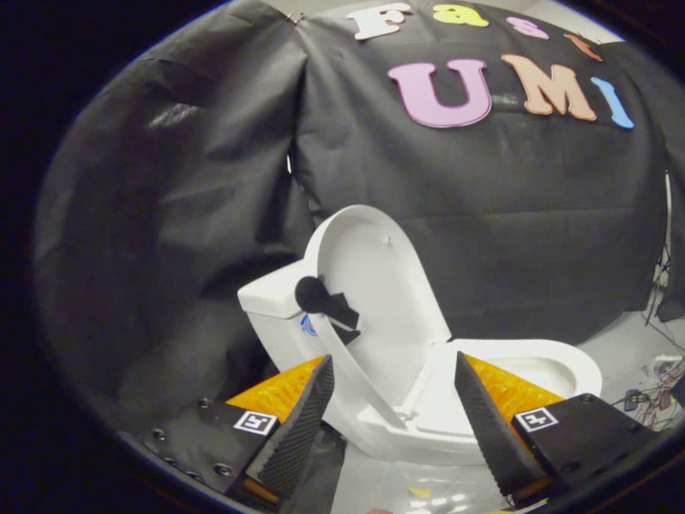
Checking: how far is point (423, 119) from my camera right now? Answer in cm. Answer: 57.4 cm
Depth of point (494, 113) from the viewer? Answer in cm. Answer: 48.5 cm
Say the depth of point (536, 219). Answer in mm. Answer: 508 mm
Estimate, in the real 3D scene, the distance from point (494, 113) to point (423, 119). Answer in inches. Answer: 8.3 in
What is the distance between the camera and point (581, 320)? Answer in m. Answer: 0.490 m
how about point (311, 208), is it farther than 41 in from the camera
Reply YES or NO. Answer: NO
